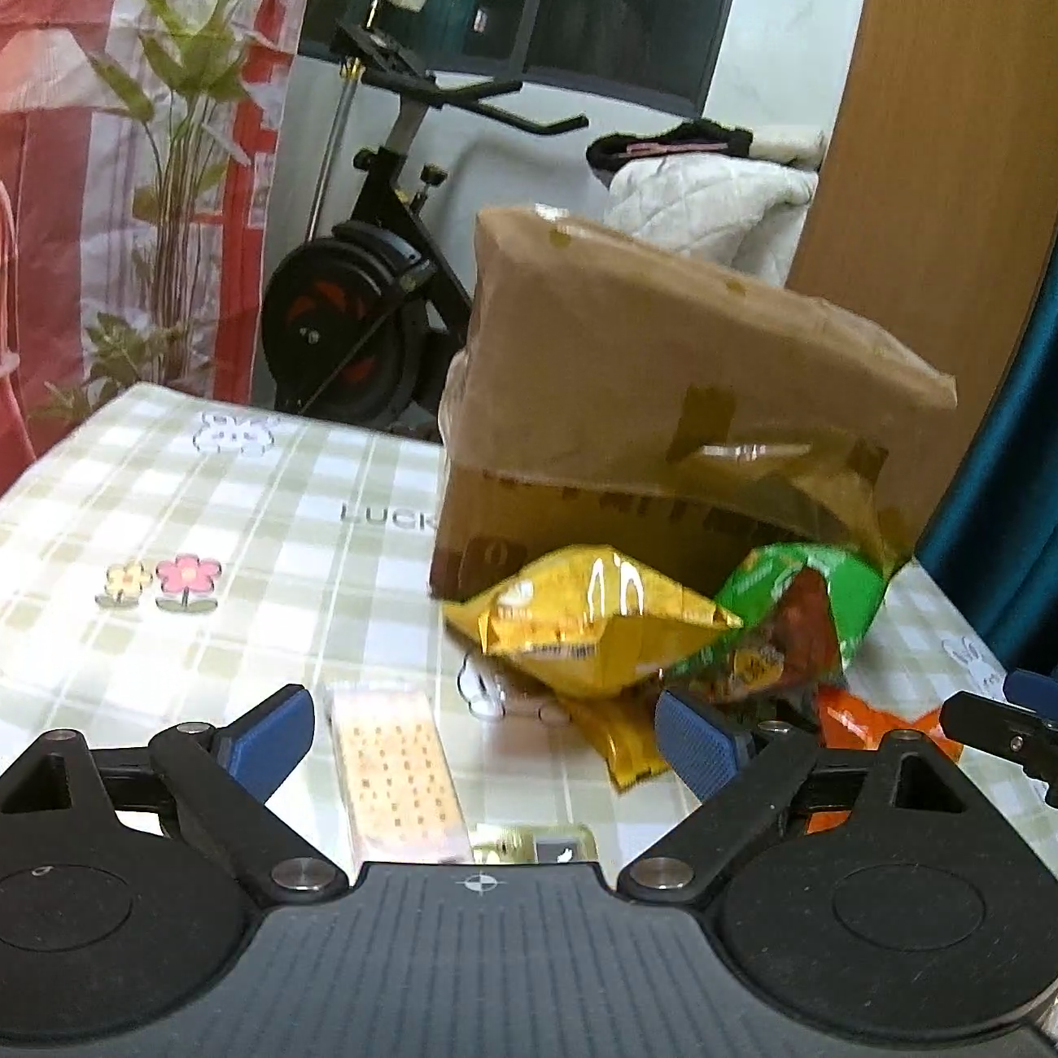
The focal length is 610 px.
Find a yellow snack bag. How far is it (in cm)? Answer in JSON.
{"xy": [592, 622], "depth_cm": 25.3}
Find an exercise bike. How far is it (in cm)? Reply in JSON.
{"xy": [356, 351], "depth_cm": 128.6}
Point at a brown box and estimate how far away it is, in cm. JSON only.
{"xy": [682, 413], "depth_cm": 29.0}
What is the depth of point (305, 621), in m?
0.333
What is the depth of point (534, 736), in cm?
30.2
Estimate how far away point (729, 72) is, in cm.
91.4
